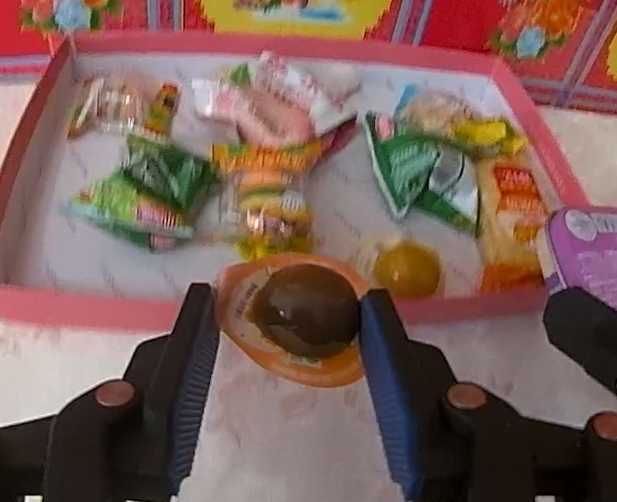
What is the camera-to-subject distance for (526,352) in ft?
0.685

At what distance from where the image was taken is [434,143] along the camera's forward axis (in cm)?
22.6

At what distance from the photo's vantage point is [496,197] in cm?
23.0

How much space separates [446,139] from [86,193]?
169 millimetres

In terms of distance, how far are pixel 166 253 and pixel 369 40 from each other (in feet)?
0.578

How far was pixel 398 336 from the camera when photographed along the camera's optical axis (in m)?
0.102

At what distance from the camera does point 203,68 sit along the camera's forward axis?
10.75 inches

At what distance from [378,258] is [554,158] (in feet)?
0.407

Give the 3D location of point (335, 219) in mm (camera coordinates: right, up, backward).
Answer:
(13, 15, -235)

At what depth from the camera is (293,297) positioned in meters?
0.118

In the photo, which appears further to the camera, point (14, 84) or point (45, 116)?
point (14, 84)

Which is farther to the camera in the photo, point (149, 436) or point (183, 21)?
point (183, 21)

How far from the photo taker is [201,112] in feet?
0.767

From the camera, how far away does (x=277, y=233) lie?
0.658ft

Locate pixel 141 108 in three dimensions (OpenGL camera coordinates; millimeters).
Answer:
(-85, 71, -234)

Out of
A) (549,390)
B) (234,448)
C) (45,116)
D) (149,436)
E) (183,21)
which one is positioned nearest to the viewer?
(149,436)

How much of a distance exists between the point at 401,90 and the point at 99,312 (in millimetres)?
227

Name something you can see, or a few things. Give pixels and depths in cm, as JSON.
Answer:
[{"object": "dark brown snack", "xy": [302, 314], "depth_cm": 11.7}, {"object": "pink box", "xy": [79, 308], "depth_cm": 16.7}, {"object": "purple tin", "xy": [613, 264], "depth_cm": 13.4}]
